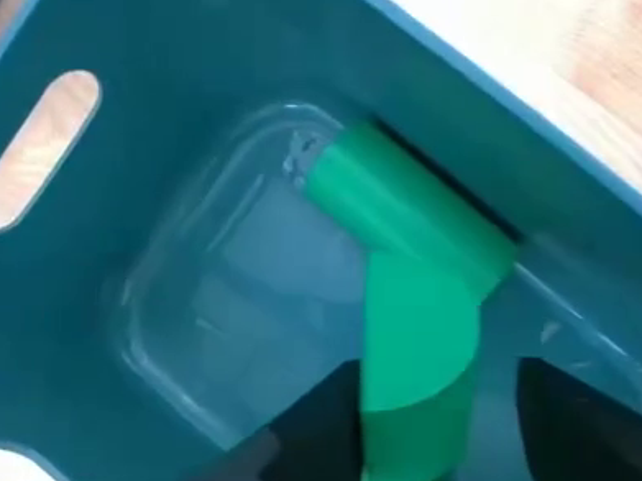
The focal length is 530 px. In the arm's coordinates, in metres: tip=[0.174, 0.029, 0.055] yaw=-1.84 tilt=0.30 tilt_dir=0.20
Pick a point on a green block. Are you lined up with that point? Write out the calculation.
Green block: at (419, 378)
Where the gripper would land: (447, 324)
Error right in the image: about -0.002 m
Error up in the image: about 0.007 m, ignoring height (the point only appears below the landing spot because of the viewpoint)
Image right, in the arm's axes = (cos(yaw), sin(yaw)) = (cos(-1.84), sin(-1.84)) = (-0.266, -0.964)
Image up, in the arm's axes = (-sin(yaw), cos(yaw)) = (0.964, -0.266)
Move = error right * image right + error up * image up = -0.002 * (-0.266, -0.964) + 0.007 * (0.964, -0.266) = (0.007, 0.000) m
New position = tip + move = (0.174, 0.029) + (0.007, 0.000) = (0.181, 0.029) m
Distance to move = sqrt(0.007^2 + 0.000^2) = 0.007 m
Lined up (within 0.02 m)? 0.007 < 0.02, so yes
